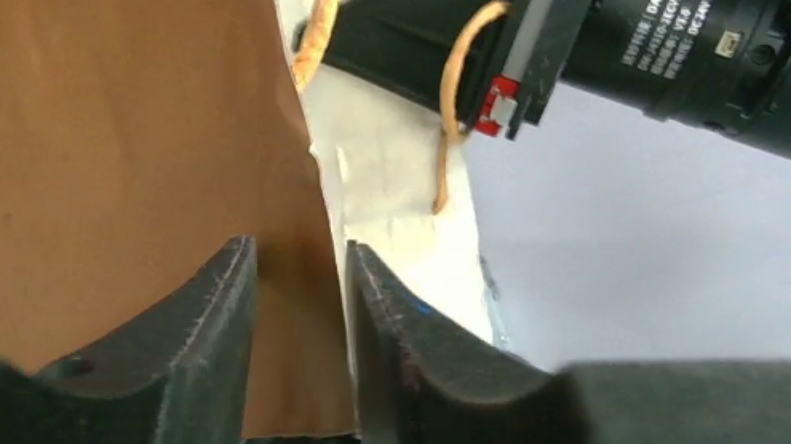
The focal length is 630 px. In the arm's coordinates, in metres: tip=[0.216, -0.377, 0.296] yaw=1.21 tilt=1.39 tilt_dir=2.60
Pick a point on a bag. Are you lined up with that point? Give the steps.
Bag: pixel (53, 106)
Where the gripper would land, going straight down: (299, 255)
Gap right in the picture ≈ -0.044 m
Gap up in the picture ≈ 0.048 m
Picture right, in the arm's axes = (cos(yaw), sin(yaw)) = (cos(1.21), sin(1.21)) = (0.353, 0.936)
Picture up, in the arm's axes = (-sin(yaw), cos(yaw)) = (-0.936, 0.353)
Move = gap right × picture right + gap up × picture up = -0.044 × (0.353, 0.936) + 0.048 × (-0.936, 0.353) = (-0.060, -0.024) m
New position = tip + move = (0.216, -0.377) + (-0.060, -0.024) = (0.156, -0.401) m
Distance to move = √((-0.060)² + (-0.024)²) = 0.065 m
Lined up (within 0.02 m)? 0.065 ≥ 0.02, so no
